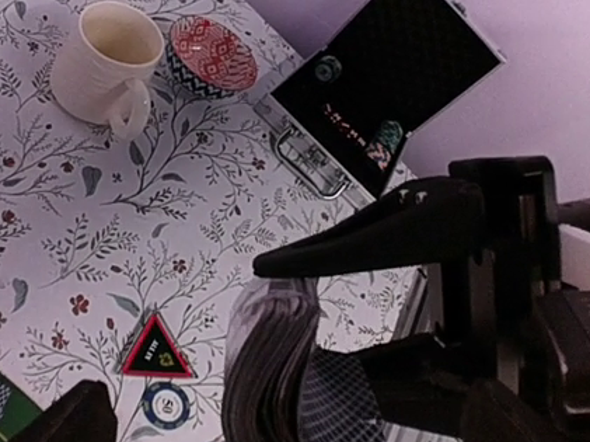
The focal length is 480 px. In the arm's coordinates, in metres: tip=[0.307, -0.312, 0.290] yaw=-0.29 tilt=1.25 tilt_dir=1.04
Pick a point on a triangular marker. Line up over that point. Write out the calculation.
Triangular marker: pixel (156, 357)
Going straight down, the gripper lands at: (281, 412)
Gap right in the picture: about 0.064 m, after correcting for the viewing angle (in raw pixels, the point is left of the landing spot)
Gap up in the picture: about 0.100 m
Picture right, in the arm's axes = (cos(yaw), sin(yaw)) = (cos(-0.29), sin(-0.29)) = (0.958, -0.286)
Picture up, in the arm's axes = (-sin(yaw), cos(yaw)) = (0.286, 0.958)
Move = gap right * picture right + gap up * picture up = 0.064 * (0.958, -0.286) + 0.100 * (0.286, 0.958) = (0.090, 0.077) m
Target = tip + move = (0.307, -0.312) + (0.090, 0.077) = (0.397, -0.235) m
Length of the move = sqrt(0.090^2 + 0.077^2) = 0.118 m
Lined up already (within 0.02 m)? 0.118 >= 0.02, so no
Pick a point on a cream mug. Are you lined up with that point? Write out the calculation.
Cream mug: pixel (112, 103)
Going straight down, the gripper lands at: (281, 412)
Gap right in the picture: about -0.035 m
Gap up in the picture: about 0.308 m
Picture right, in the arm's axes = (cos(yaw), sin(yaw)) = (cos(-0.29), sin(-0.29)) = (0.958, -0.286)
Picture up, in the arm's axes = (-sin(yaw), cos(yaw)) = (0.286, 0.958)
Move = gap right * picture right + gap up * picture up = -0.035 * (0.958, -0.286) + 0.308 * (0.286, 0.958) = (0.055, 0.305) m
Target = tip + move = (0.307, -0.312) + (0.055, 0.305) = (0.362, -0.007) m
Length of the move = sqrt(0.055^2 + 0.305^2) = 0.310 m
Lined up (within 0.02 m)? 0.310 >= 0.02, so no
